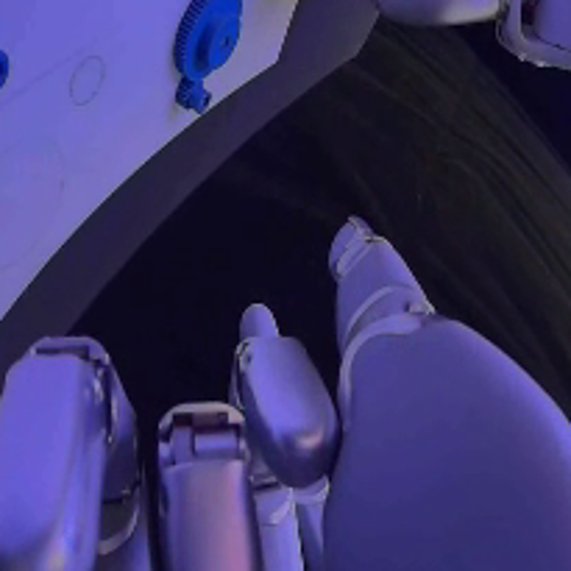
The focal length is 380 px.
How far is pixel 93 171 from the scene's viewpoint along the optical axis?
0.241 metres

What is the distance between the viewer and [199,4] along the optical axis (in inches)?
9.25

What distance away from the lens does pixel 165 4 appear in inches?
8.56

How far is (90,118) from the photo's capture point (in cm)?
21.4

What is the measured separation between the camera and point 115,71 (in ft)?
0.698

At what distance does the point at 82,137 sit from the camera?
21.5cm

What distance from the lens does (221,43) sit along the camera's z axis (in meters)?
0.262

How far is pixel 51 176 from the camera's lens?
20.5 centimetres

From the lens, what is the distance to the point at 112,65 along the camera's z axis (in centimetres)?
20.8
